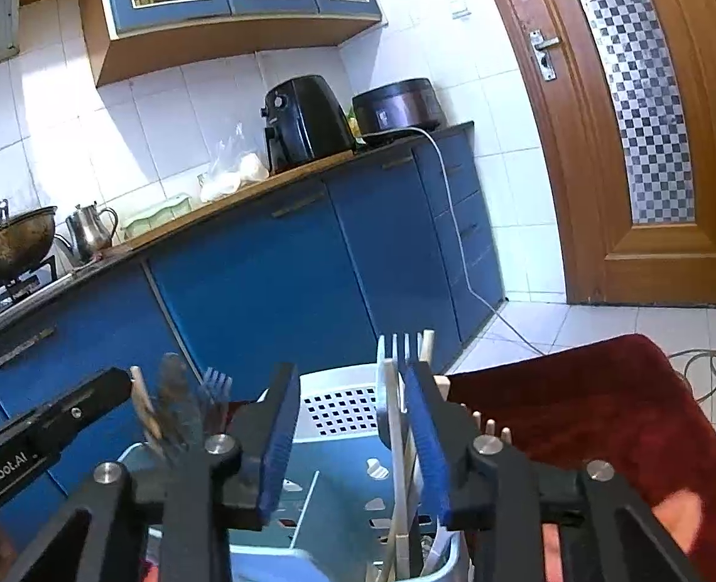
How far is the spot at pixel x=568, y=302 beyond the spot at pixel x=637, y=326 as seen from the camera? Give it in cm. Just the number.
30.6

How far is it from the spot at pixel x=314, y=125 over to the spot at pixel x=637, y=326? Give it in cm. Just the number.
129.3

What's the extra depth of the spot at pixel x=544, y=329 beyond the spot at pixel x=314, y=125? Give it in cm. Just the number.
27.1

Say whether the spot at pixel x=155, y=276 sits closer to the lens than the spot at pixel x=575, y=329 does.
yep

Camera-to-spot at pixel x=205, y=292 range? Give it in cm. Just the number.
70.6

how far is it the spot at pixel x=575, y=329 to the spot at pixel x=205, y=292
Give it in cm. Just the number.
124.3

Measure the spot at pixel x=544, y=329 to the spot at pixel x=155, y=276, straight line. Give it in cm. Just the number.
130.2

